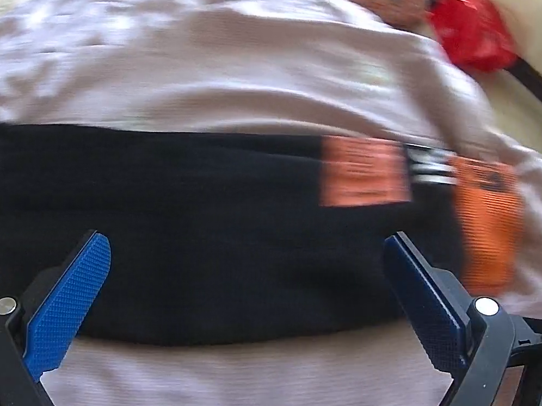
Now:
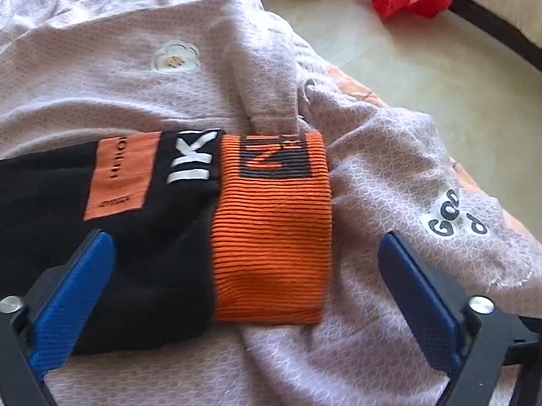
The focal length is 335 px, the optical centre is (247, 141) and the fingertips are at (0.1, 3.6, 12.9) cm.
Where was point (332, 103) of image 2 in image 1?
[505, 144]
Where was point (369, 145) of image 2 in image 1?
[534, 178]
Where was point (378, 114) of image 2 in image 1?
[535, 157]
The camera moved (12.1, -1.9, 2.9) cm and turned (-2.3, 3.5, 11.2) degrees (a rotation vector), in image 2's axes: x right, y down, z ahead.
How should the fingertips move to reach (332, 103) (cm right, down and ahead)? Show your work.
Same point in image 1: (505, 144)
Lens distortion: too large to triangulate
Depth: about 15.4 cm
Right of the camera = (x - centre x) * depth / focal length = (332 - 247) * 15.4 / 335 = 3.9 cm
Down from the camera = (y - centre y) * depth / focal length = (103 - 141) * 15.4 / 335 = -1.7 cm
Offset = (right, down, depth) - fingertips = (3.9, -1.7, 15.4) - (0.1, 3.6, 12.9) = (3.8, -5.3, 2.5) cm
Would closing now pinch that exact spot? no
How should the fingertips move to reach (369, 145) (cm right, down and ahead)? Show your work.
Same point in image 1: (534, 178)
Lens distortion: too large to triangulate
Depth: about 13.5 cm
Right of the camera: about 5.2 cm
Down from the camera: about 0.2 cm
Offset = (right, down, depth) - fingertips = (5.2, 0.2, 13.5) - (0.1, 3.6, 12.9) = (5.1, -3.4, 0.6) cm
Would closing now pinch that exact spot? no
